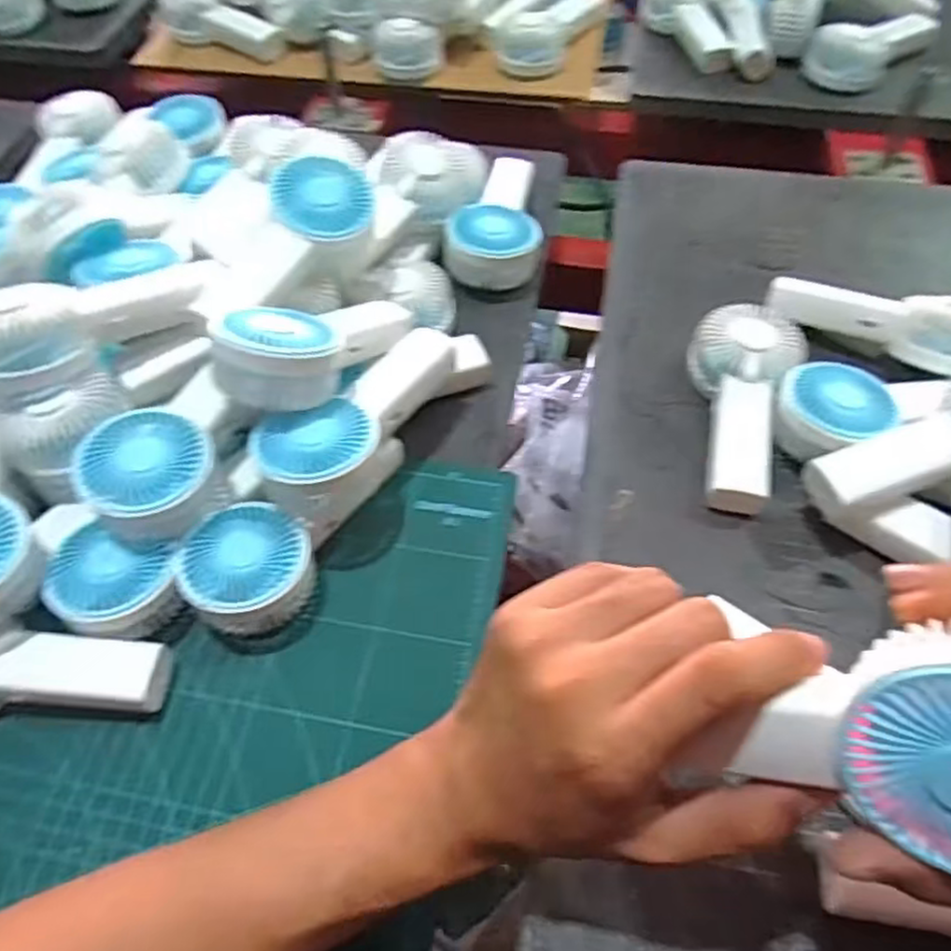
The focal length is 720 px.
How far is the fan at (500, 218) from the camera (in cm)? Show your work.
Opposite edges: (497, 157), (497, 292)
True size ~ 10.2 cm
Size in pixels = 292 - 157 = 135 px
Depth = focal length * true size / size in pixels = 720 * 10.2 / 135 = 54.4 cm
